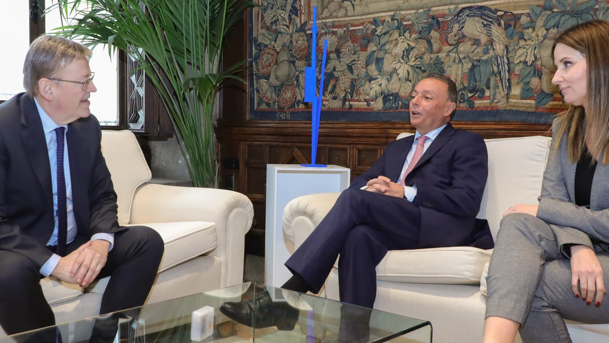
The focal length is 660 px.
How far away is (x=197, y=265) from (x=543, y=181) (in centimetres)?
138

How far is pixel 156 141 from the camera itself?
4.64 metres

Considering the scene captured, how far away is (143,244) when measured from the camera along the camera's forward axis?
2311 mm

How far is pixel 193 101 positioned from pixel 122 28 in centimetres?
67

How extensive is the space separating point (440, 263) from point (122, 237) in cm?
111

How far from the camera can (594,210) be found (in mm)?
1954

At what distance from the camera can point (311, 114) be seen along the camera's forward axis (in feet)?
13.2

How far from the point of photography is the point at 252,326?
72.6 inches

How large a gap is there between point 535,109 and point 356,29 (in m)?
1.13

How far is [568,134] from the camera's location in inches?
82.0

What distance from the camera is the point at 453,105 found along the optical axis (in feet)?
9.63

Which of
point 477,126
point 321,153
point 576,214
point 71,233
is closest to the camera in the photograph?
point 576,214

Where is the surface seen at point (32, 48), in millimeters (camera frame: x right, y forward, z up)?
(-924, 2259, 416)

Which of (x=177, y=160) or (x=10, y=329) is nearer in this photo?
(x=10, y=329)

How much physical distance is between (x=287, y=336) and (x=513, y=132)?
6.18ft

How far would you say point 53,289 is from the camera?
2.13m

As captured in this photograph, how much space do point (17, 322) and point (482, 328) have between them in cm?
146

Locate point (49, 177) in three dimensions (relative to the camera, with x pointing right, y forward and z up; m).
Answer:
(-0.86, 2.23, -0.02)

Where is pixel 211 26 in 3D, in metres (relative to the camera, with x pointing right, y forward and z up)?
(-0.56, 4.01, 0.87)

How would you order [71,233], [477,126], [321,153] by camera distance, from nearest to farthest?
[71,233] → [477,126] → [321,153]

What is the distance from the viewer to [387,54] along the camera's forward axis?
11.9 feet

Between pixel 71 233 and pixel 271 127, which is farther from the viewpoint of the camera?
pixel 271 127
